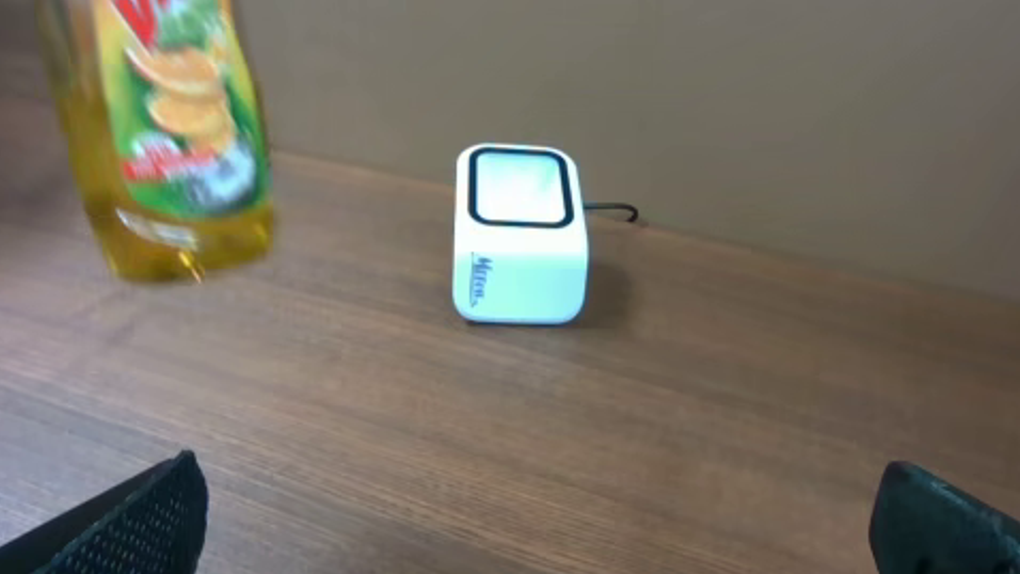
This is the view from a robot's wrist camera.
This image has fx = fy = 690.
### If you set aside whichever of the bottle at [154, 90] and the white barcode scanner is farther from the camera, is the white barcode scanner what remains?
no

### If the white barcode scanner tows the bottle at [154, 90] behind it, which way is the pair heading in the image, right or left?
right

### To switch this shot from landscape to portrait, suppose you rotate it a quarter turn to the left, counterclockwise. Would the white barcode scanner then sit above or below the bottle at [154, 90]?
above

